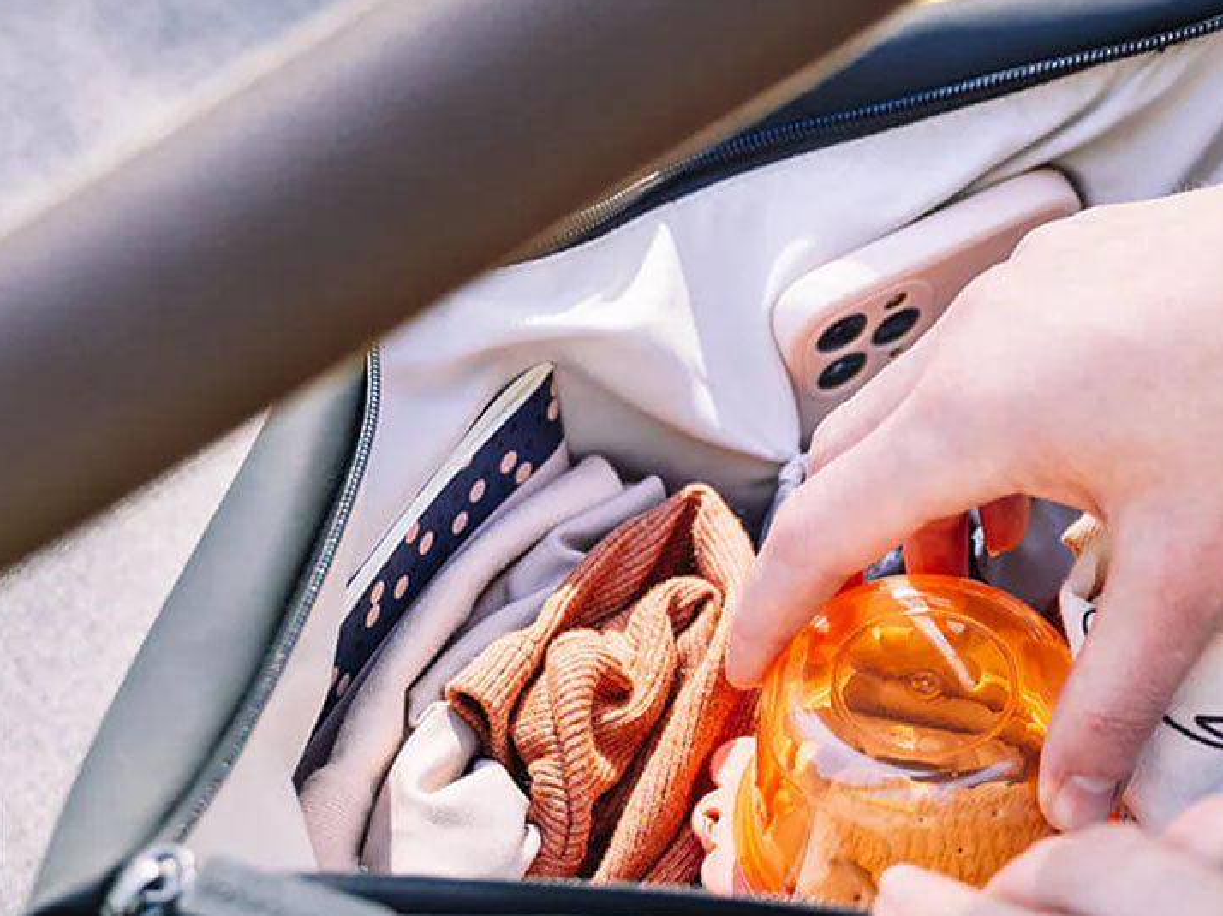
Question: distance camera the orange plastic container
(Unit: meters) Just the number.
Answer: 0.83

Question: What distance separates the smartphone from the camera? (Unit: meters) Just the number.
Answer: 0.93

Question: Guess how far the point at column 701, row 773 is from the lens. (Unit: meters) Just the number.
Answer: 0.87

